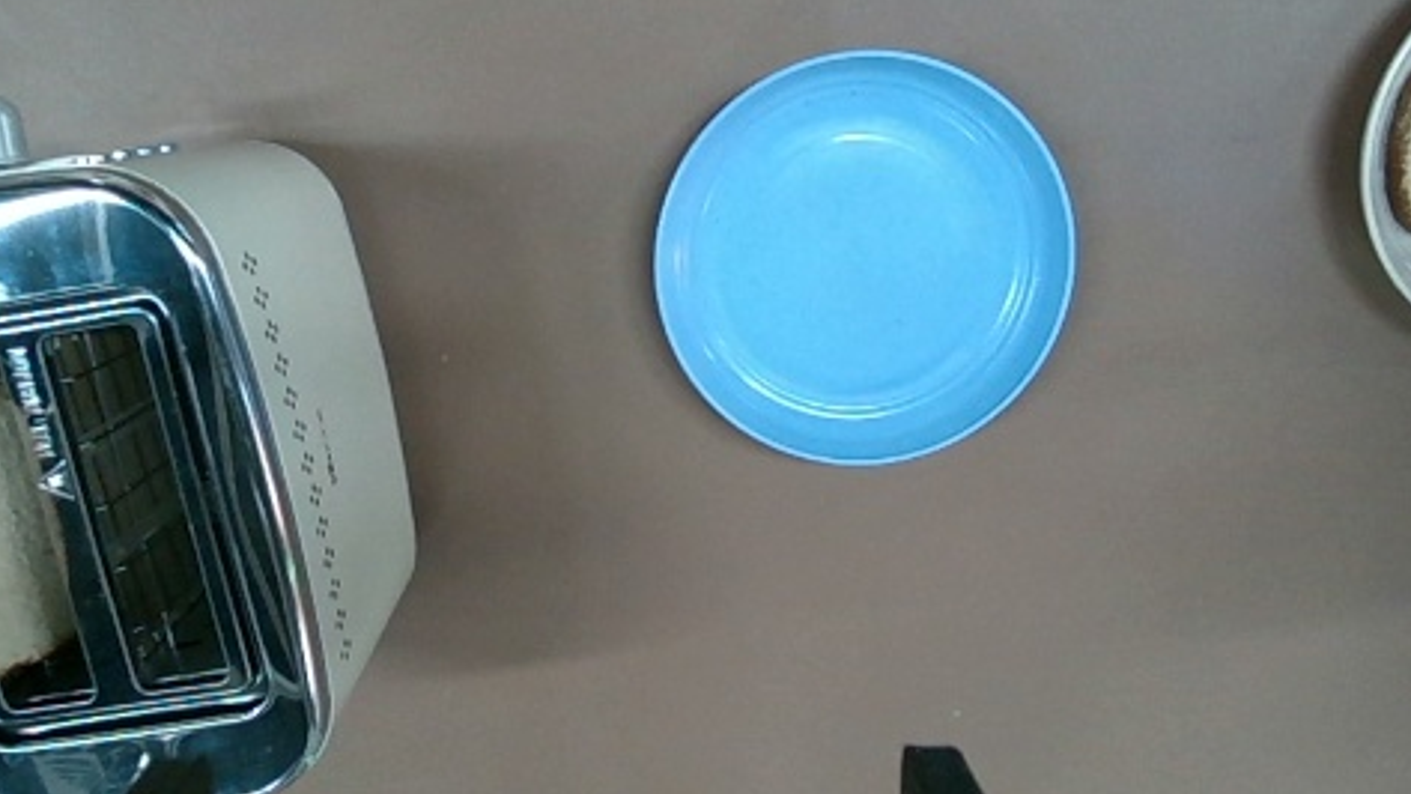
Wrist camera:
- Toward the toaster near (162, 299): must the blue plate near (863, 234) shift left or right in the frame?
(1) right (2) left
- (2)
- Considering the gripper fingers open to 27cm, is the blue plate near (863, 234) too wide to fit between them?
(1) No (2) Yes
- (1)
